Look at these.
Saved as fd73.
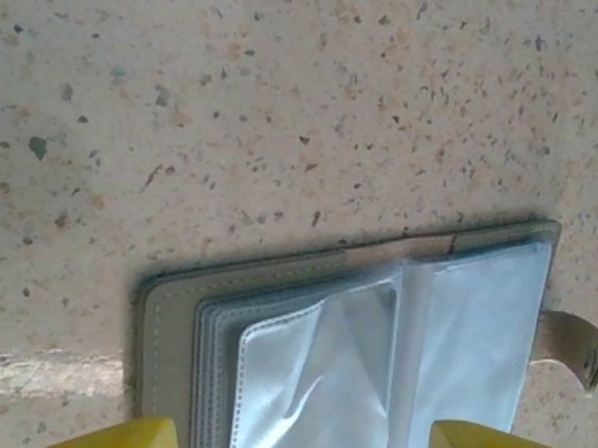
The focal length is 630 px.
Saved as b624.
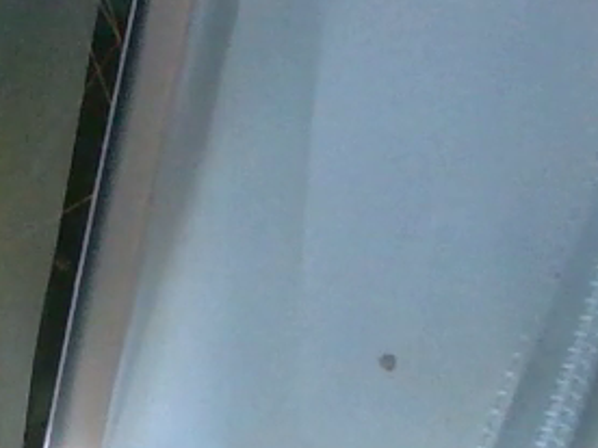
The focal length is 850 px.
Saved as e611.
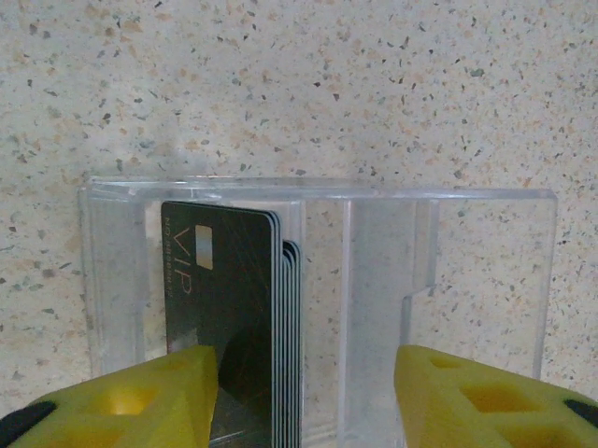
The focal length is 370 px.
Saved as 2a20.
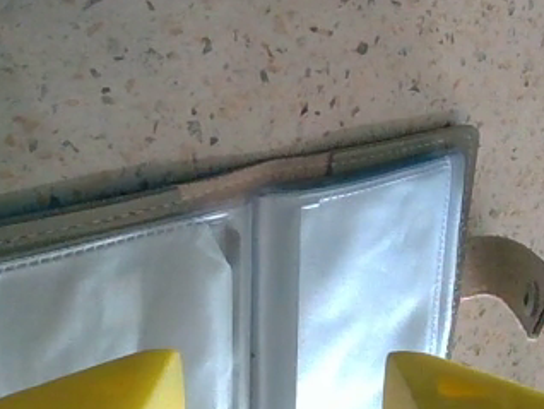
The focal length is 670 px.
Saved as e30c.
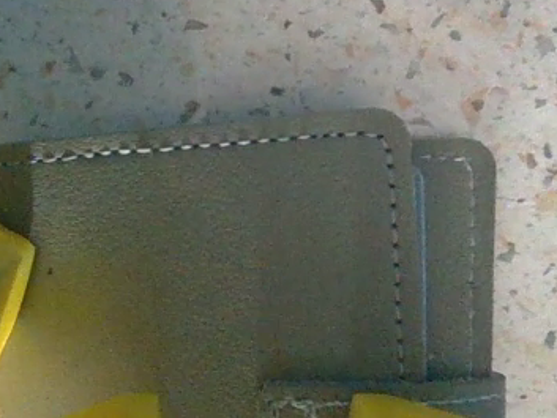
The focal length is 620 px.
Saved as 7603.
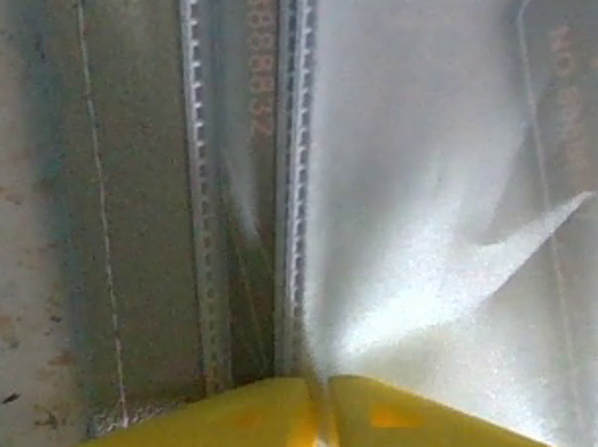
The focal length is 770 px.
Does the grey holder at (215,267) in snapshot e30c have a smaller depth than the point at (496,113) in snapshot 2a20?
yes
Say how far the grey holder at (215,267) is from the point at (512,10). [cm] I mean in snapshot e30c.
6.3 centimetres
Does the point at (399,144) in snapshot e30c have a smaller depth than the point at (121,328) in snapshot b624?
yes
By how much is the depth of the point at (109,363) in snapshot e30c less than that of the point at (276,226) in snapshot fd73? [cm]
6.2 centimetres
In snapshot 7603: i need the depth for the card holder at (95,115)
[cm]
8.1 centimetres
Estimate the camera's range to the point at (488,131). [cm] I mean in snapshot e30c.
10.4 centimetres
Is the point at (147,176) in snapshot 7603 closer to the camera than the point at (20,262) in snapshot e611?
yes
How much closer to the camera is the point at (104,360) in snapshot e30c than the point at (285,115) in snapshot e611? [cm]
3.2 centimetres
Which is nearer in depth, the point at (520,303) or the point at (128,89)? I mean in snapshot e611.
the point at (128,89)
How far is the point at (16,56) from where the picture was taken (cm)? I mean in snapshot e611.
10.0 centimetres
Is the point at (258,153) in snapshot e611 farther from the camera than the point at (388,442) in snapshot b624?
yes
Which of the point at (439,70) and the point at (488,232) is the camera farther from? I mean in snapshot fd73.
the point at (488,232)
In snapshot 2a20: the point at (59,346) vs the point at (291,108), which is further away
the point at (291,108)
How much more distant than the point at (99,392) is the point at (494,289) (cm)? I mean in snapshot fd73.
6.0 centimetres
